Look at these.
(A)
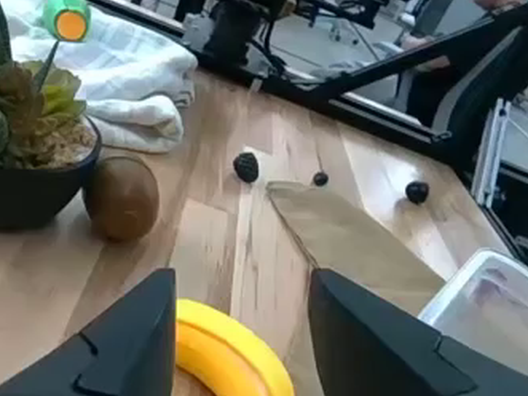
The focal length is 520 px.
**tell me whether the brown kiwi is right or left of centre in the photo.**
Left.

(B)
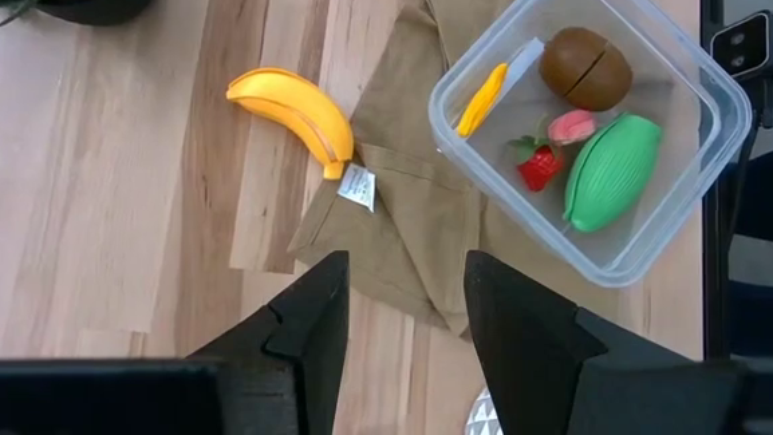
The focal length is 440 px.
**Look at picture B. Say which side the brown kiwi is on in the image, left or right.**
Right.

